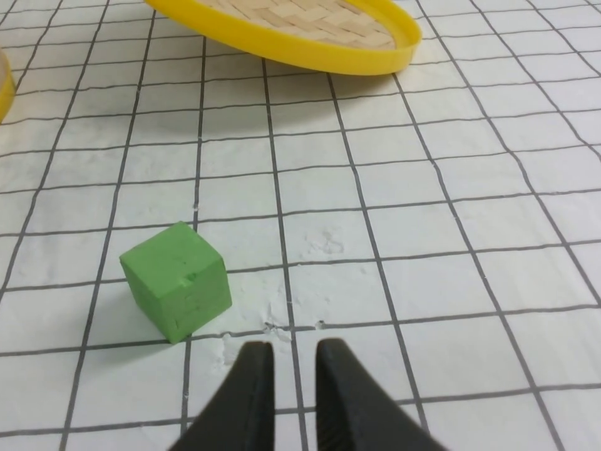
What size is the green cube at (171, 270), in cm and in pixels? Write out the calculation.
True span ≈ 4.5 cm
Endpoints: (149, 238), (209, 322)
Span in the image = √((209 - 149)² + (322 - 238)²) = 103 px
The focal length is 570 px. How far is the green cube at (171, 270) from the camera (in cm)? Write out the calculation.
Distance from the camera = focal length × true span / span in the image = 570 × 4.5 / 103 = 24.9 cm
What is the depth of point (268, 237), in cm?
29.2
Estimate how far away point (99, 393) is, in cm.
23.4
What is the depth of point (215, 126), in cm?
36.9
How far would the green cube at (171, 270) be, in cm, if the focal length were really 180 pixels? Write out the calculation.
Distance from the camera = focal length × true span / span in the image = 180 × 4.5 / 103 = 7.9 cm
